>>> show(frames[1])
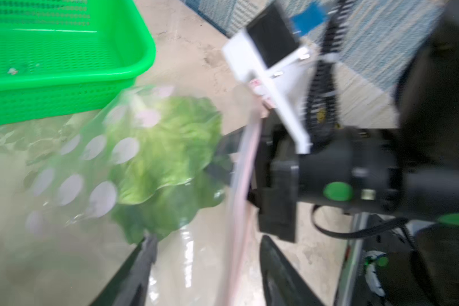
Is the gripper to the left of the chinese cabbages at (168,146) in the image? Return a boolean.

False

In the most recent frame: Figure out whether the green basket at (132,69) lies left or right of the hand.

left

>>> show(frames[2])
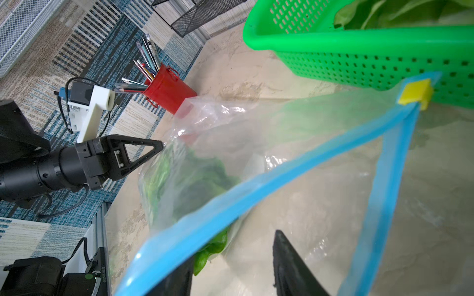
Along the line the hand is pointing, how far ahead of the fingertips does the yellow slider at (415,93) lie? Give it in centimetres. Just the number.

4.9

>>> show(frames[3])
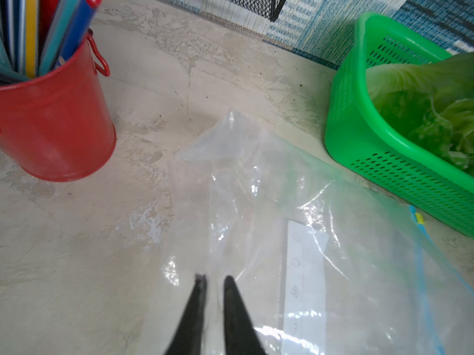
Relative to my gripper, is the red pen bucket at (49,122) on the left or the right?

left

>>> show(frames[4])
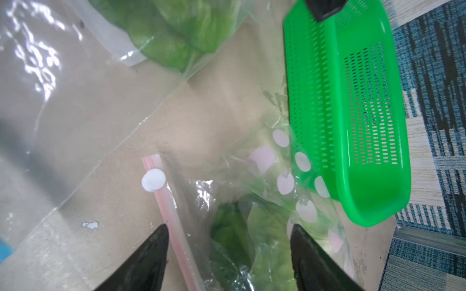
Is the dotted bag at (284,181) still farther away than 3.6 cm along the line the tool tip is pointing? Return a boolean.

True

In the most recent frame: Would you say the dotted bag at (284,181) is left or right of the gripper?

right

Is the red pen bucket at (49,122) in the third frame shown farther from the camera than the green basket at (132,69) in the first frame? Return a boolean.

False

